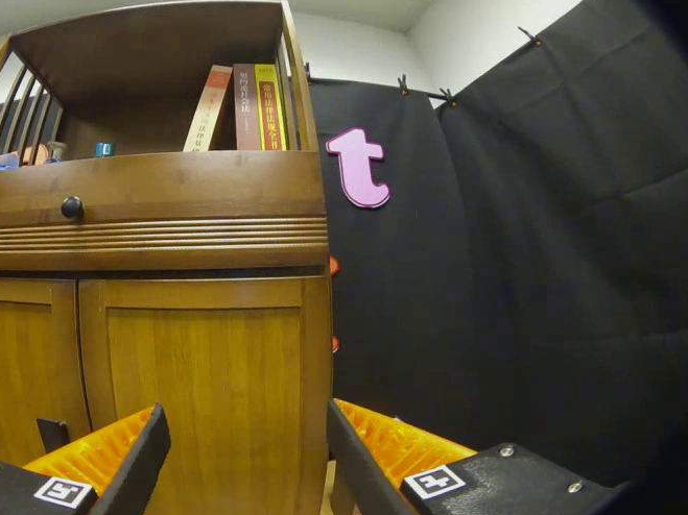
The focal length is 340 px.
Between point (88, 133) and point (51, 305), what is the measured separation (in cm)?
66.9

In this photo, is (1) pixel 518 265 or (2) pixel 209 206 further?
(1) pixel 518 265

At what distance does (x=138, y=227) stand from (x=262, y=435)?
0.306 m

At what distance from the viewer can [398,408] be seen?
3.192 feet

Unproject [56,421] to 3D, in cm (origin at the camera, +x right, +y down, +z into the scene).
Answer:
(-30.7, 23.0, 23.5)

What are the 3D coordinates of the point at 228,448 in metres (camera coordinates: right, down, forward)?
(-0.114, 0.257, 0.316)

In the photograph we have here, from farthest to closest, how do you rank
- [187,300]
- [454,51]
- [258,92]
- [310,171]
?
[454,51] > [258,92] > [310,171] > [187,300]

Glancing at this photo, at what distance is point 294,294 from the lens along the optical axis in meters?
0.356

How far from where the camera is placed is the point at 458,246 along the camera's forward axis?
108.9cm

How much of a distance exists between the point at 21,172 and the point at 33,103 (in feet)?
1.512

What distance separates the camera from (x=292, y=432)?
341 mm

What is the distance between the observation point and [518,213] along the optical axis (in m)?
0.938

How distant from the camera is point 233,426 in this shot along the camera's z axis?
321mm

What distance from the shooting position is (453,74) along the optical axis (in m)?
1.824

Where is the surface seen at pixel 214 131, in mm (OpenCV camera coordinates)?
(-215, -256, 521)

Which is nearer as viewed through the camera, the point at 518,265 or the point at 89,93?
the point at 89,93

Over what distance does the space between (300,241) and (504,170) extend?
0.904m

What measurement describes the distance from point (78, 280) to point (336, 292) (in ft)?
2.434

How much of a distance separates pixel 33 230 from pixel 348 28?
2642 millimetres

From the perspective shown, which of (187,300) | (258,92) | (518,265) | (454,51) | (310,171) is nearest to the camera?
(187,300)

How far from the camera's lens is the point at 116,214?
30.1 centimetres

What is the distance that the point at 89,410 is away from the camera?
26.8cm

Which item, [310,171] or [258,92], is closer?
[310,171]
